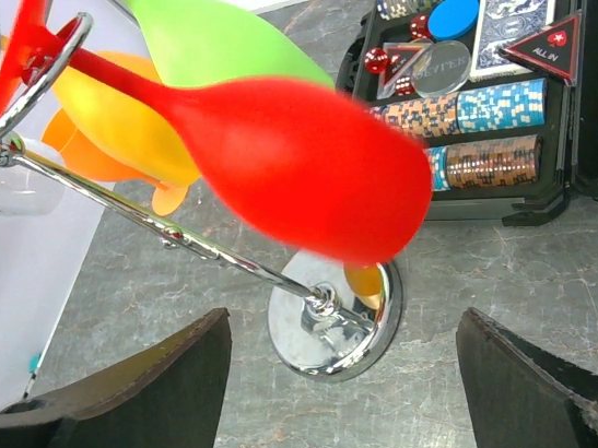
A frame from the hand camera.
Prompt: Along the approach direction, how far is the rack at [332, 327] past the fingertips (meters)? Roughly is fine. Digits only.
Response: 0.15

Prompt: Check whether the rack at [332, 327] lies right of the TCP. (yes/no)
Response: no

